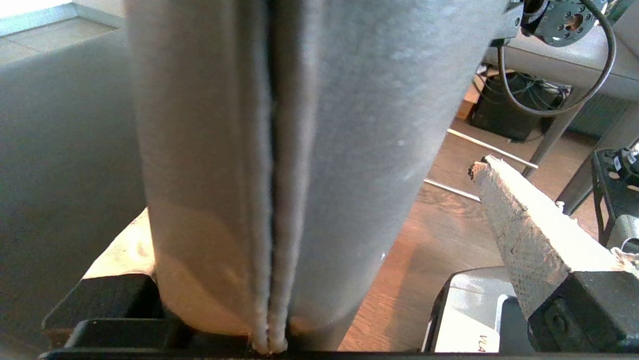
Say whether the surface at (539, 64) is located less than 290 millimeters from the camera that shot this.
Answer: Nope.
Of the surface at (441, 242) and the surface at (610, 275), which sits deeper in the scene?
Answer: surface at (441, 242)
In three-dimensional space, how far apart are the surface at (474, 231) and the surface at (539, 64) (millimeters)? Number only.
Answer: 595
